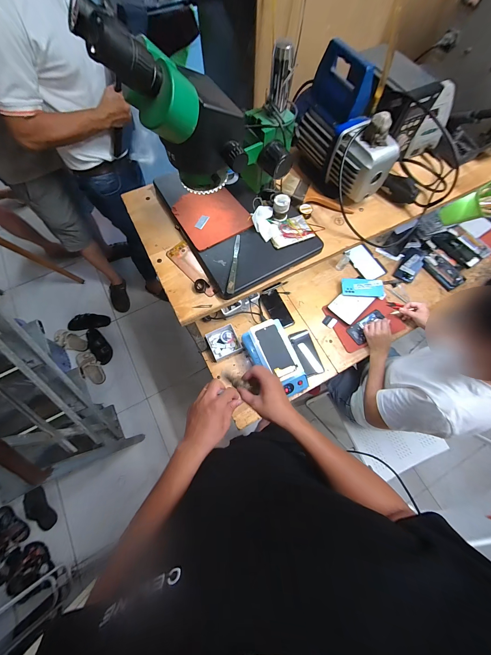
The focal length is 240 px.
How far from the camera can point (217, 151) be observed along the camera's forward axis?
1.202 feet

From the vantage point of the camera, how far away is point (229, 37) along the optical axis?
35.92 inches

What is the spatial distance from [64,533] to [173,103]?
1741 millimetres

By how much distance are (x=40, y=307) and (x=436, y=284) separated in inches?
90.29

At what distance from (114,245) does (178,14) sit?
4.027ft

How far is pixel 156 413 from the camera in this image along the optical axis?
4.643ft

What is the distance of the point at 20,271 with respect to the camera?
5.667 feet

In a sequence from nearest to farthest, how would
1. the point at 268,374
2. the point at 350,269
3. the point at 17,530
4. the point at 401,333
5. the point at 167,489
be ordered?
1. the point at 167,489
2. the point at 268,374
3. the point at 401,333
4. the point at 350,269
5. the point at 17,530

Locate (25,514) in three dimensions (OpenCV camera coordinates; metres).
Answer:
(-1.073, 0.914, 1.181)

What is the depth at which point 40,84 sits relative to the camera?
2.199ft

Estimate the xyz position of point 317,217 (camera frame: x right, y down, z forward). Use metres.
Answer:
(0.172, -0.262, 0.571)

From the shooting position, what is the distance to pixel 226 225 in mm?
539

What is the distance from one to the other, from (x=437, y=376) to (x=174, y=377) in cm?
129.0

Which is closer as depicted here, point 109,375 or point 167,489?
point 167,489

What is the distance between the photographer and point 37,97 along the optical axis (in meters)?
0.68

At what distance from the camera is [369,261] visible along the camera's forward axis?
0.96m

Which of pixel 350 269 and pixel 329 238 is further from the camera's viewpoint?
pixel 350 269

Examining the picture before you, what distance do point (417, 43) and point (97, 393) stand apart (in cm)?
203.0

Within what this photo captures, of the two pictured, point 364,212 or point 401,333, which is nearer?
point 364,212

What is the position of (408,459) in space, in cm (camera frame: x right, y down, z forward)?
(65.0, 52.1, 95.2)

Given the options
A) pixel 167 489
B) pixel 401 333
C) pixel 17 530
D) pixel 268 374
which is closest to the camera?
pixel 167 489

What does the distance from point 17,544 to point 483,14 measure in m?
2.34

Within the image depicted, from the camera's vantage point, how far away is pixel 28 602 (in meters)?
1.01
